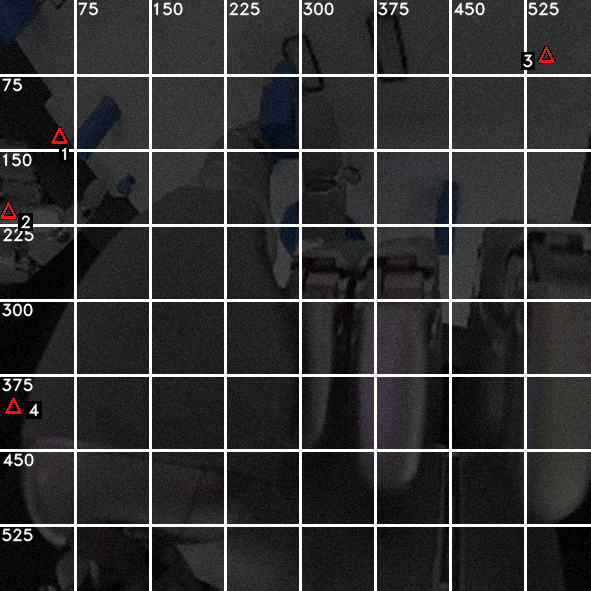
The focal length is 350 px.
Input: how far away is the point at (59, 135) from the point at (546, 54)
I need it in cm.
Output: 42.9 cm
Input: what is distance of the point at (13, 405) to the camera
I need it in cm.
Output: 92.7 cm
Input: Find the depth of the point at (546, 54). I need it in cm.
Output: 8.8 cm
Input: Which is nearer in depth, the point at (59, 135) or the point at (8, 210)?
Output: the point at (8, 210)
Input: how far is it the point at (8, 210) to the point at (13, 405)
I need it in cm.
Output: 108.3 cm
